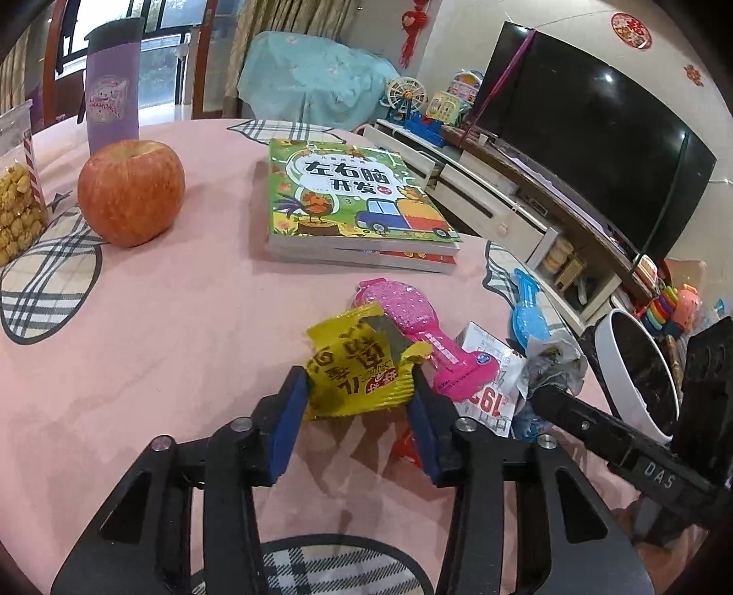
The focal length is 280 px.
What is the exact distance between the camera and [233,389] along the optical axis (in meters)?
0.127

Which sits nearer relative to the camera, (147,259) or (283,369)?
(283,369)

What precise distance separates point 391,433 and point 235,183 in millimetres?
260

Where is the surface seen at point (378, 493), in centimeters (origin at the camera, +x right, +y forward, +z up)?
(1.2, 11.0, -9.0)

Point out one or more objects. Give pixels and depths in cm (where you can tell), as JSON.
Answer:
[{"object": "popcorn bag", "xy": [14, 215]}, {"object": "pink tablecloth", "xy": [183, 321], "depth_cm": 14.2}, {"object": "crumpled yellow wrapper", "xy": [353, 371], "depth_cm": 10.9}, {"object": "apple", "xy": [131, 192], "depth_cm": 13.6}, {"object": "pink toy pack", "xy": [412, 321], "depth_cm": 15.2}, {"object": "purple cup", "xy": [112, 110]}]

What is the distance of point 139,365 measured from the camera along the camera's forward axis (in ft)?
0.381

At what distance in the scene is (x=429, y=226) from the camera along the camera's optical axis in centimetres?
22.8

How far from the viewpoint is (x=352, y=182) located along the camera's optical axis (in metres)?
0.244

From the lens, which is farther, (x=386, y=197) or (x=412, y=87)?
(x=412, y=87)

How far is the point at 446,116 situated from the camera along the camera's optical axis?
126.1 cm

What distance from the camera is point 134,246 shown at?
6.47 inches

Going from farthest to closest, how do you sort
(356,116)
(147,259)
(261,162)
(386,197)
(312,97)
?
(356,116)
(312,97)
(261,162)
(386,197)
(147,259)

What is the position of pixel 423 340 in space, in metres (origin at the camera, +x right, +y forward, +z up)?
(0.037, 0.143, -0.020)

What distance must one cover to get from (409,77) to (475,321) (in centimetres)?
179.4

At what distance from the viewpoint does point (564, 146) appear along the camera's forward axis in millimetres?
873

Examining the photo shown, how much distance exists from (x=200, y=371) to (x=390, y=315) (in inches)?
4.20

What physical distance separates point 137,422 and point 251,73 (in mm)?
2193

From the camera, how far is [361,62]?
1318mm
